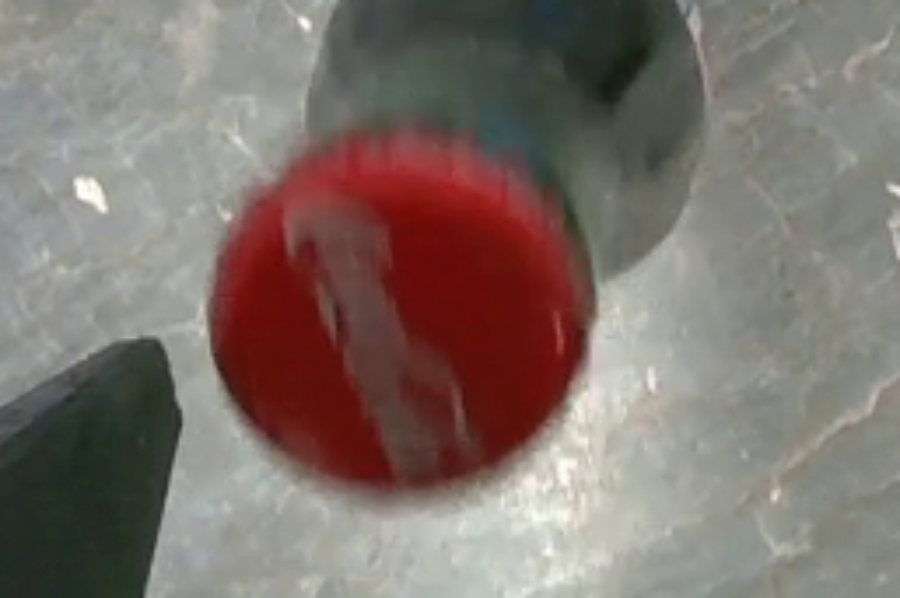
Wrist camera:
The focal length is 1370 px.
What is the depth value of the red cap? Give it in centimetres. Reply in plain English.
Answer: From the lens, the red cap is about 9.3 cm away.
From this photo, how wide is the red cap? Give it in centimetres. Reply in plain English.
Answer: To fit around the red cap, the fingers should spread 2.6 cm.
